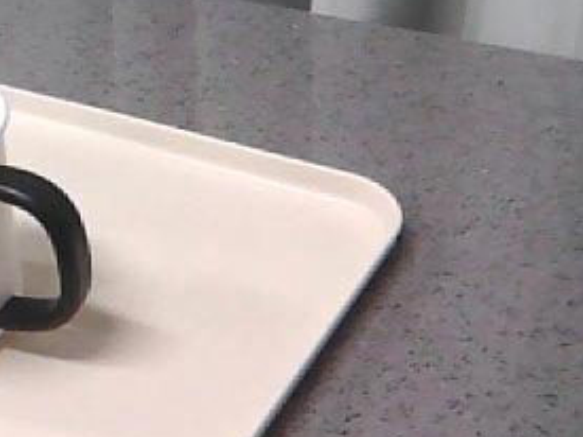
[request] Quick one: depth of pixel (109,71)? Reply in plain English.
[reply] From the viewpoint of this photo, pixel (109,71) is 58.7 cm away.
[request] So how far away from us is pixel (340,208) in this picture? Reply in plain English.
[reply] The depth of pixel (340,208) is 46.9 cm.
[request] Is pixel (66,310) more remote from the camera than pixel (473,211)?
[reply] nope
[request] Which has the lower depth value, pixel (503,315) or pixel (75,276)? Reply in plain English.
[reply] Of pixel (503,315) and pixel (75,276), nearest the camera position is pixel (75,276).
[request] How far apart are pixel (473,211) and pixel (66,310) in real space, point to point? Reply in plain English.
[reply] The actual distance between pixel (473,211) and pixel (66,310) is close to 20.1 cm.
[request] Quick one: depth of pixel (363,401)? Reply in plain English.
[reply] In camera coordinates, pixel (363,401) has a depth of 37.2 cm.
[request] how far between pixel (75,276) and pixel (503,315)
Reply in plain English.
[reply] In the real scene, pixel (75,276) and pixel (503,315) are separated by 16.9 cm, point to point.
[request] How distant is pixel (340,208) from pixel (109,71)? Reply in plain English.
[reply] The distance separating pixel (109,71) and pixel (340,208) is roughly 18.9 cm.
